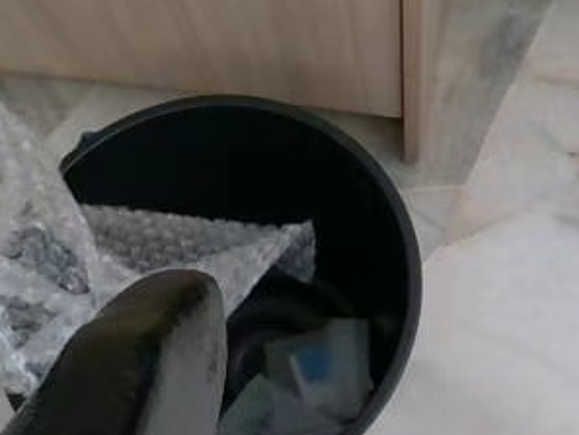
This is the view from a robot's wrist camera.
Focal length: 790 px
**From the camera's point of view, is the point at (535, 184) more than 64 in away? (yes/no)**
no

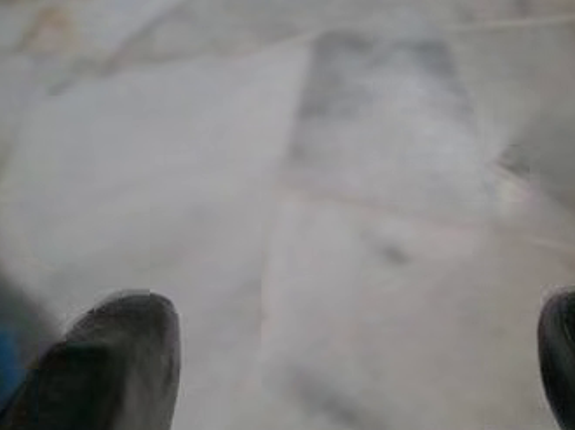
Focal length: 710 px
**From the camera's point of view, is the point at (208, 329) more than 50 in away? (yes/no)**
no

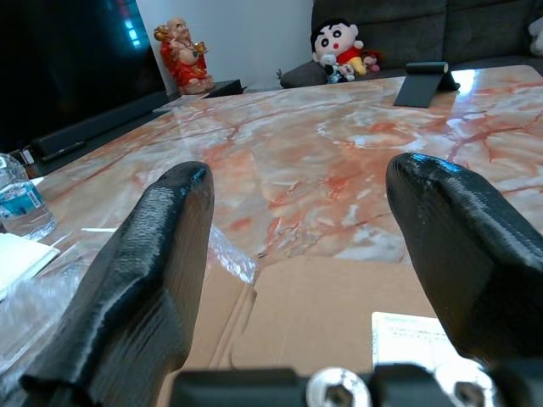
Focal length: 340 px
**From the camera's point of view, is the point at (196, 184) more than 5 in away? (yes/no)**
no

